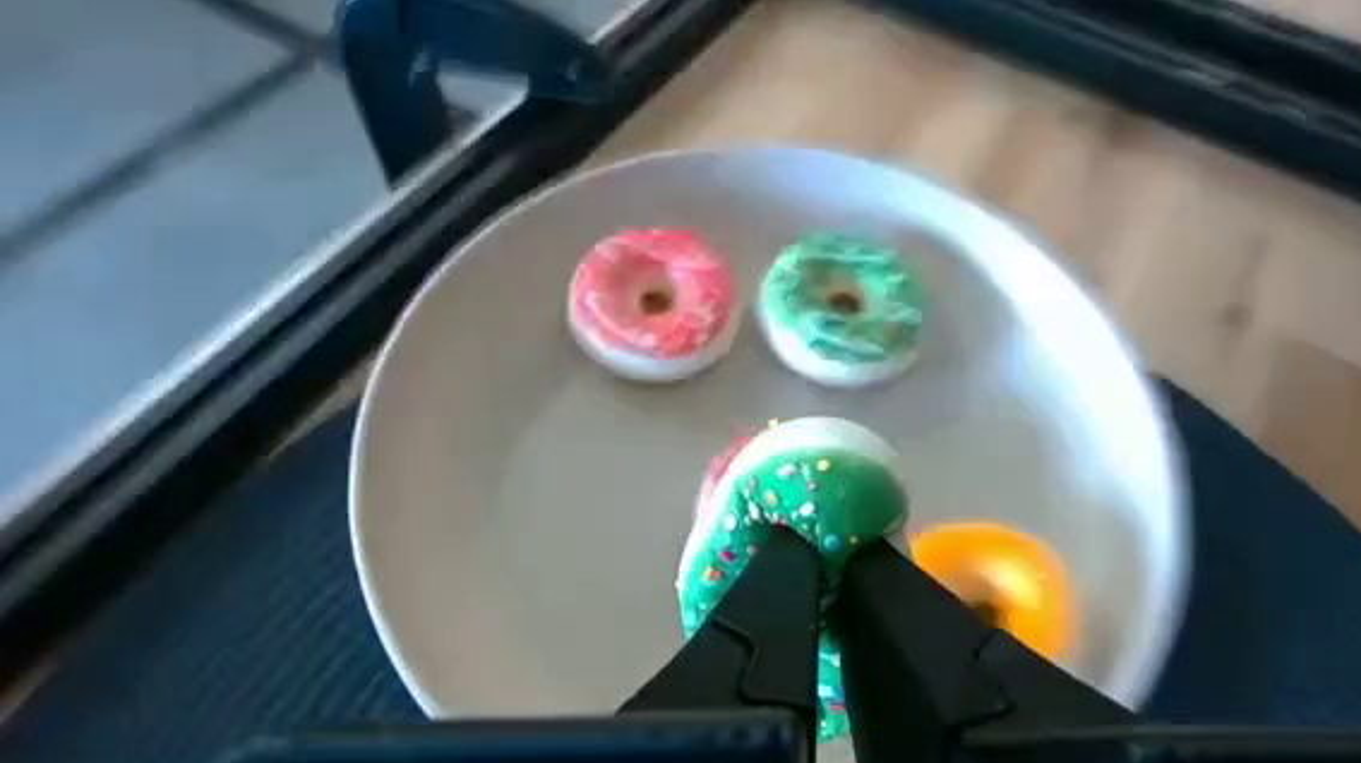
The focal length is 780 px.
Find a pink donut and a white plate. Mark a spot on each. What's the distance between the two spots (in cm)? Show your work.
Pink donut: at (654, 317), depth ≈ 22.1 cm
White plate: at (531, 459), depth ≈ 20.7 cm
Gap across the image ≈ 5.0 cm
Depth gap = 22.1 - 20.7 = 1.4 cm
Total distance = sqrt(gap across the image^2 + depth gap^2) = sqrt(5.0^2 + 1.4^2) = 5.2 cm
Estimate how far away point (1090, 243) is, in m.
0.28
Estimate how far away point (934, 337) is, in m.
0.24
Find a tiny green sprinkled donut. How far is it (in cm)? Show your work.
Position in the image: (841, 296)
Edges: (759, 309), (922, 309)
Size in pixels = 922 - 759 = 163 px
True size ≈ 4.7 cm
Depth = focal length * true size / size in pixels = 780 * 4.7 / 163 = 22.5 cm
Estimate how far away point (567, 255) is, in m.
0.23
